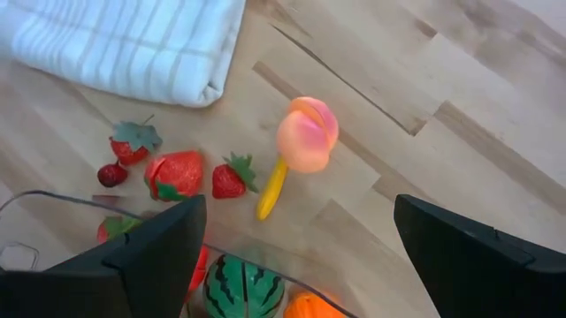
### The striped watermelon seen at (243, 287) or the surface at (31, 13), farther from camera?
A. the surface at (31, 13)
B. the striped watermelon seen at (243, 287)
A.

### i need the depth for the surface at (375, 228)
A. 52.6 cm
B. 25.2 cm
B.

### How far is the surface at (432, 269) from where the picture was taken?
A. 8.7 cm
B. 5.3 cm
A.

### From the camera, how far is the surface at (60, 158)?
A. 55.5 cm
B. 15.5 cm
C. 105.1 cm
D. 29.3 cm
D.

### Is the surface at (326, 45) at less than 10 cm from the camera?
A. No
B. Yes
A.

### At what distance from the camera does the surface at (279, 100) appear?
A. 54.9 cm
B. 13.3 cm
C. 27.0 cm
C.

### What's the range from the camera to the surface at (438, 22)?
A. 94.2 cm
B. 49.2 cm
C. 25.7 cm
C.

